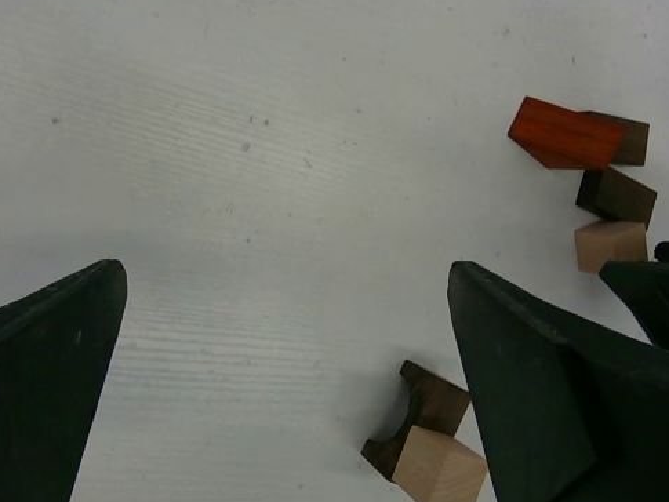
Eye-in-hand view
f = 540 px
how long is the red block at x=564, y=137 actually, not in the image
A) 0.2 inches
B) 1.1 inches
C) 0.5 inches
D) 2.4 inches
D
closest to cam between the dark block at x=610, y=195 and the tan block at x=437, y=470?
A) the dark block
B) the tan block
B
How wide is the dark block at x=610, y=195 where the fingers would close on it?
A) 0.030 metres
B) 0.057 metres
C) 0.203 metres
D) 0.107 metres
A
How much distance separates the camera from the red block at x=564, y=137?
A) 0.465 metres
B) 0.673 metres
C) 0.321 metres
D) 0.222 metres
C
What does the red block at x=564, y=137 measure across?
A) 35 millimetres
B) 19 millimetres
A
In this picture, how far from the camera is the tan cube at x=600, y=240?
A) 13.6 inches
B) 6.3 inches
A
